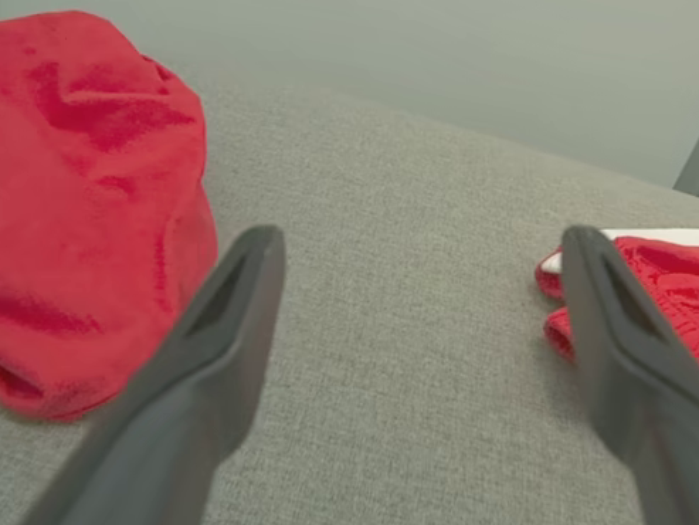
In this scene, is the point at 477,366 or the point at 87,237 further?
the point at 477,366

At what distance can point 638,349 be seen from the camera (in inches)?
3.14

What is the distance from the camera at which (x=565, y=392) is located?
28.6cm

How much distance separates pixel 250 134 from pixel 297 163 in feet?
0.14

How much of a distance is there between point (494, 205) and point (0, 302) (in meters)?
0.26

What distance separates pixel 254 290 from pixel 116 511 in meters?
0.03

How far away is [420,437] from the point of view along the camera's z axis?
0.841 ft

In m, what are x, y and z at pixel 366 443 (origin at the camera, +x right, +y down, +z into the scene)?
(0.006, 0.064, 0.251)

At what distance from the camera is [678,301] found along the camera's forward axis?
0.28 m

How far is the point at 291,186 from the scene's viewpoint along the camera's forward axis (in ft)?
1.22

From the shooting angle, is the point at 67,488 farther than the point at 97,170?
No

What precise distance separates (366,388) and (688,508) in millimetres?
206

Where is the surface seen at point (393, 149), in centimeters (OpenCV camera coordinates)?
(2.8, -7.1, 43.2)

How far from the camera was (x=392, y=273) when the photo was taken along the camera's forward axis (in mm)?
325

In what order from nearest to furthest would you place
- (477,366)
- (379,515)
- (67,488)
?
(67,488), (379,515), (477,366)

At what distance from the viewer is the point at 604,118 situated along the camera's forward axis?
773 mm

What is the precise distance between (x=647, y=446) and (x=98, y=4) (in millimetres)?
861

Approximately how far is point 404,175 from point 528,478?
20.2 centimetres

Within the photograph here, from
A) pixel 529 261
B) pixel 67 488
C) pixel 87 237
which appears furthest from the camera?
pixel 529 261

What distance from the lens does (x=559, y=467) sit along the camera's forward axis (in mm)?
257

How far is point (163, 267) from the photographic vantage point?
266mm

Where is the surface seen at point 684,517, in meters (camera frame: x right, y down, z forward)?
(0.032, 0.025, 0.067)

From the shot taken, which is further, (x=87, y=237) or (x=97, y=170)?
(x=97, y=170)
